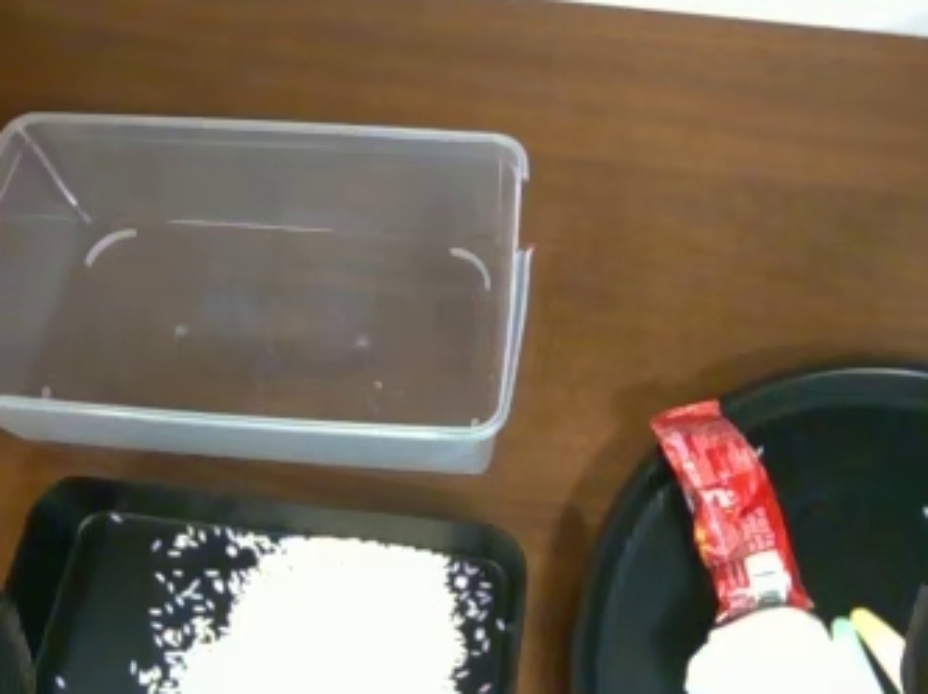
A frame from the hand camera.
Question: I'm aiming for the red sauce packet: left or right from here? Tell me briefly.
Answer: The red sauce packet? right.

Question: Suppose you drive the end effector forward by 54 centimetres. Would you still come up short of the red sauce packet?
Answer: No.

